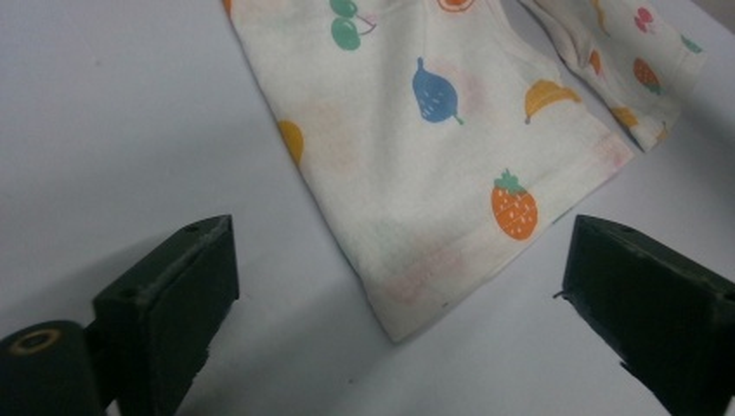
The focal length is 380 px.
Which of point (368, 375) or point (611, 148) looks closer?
point (368, 375)

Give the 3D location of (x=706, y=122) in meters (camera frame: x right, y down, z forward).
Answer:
(0.228, -0.058, 0.252)

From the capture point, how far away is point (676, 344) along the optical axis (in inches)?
2.53

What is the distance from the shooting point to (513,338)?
0.442ft

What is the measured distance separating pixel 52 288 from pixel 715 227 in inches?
11.62

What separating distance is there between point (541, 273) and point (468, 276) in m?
0.041

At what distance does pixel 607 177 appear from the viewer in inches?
7.19

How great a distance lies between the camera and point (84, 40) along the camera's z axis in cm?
12.2

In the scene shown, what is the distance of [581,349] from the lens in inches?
5.65

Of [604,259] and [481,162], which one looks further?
[481,162]

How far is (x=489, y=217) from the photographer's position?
0.488 feet

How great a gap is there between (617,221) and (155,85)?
0.205m

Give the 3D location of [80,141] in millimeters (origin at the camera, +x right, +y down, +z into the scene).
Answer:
(-84, -20, 109)

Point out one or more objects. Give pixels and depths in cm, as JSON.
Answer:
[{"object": "garment", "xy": [416, 148], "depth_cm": 15.0}]

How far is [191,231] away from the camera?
81 mm

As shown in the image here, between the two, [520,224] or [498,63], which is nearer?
[520,224]

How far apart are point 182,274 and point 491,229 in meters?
0.114

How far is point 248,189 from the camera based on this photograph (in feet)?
0.399
